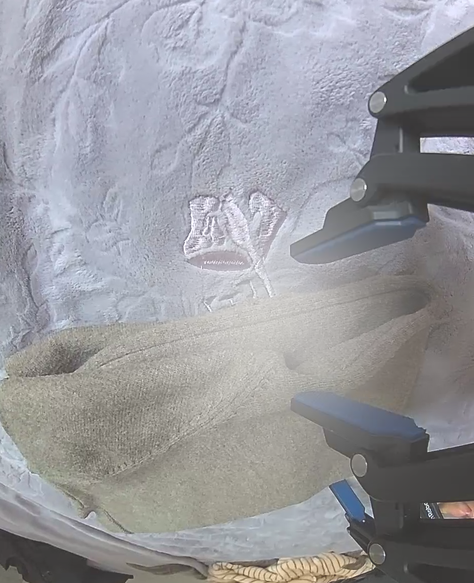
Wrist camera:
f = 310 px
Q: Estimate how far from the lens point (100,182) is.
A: 12.0 centimeters
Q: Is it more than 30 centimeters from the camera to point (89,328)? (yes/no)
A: No
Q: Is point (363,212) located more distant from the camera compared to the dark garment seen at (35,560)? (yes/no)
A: No
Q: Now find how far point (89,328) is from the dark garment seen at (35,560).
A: 118.5 centimeters
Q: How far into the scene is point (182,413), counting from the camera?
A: 14.4 centimeters
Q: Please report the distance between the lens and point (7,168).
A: 10.7 centimeters
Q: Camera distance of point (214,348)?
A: 13.7 centimeters
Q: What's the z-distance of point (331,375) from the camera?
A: 13.2 centimeters
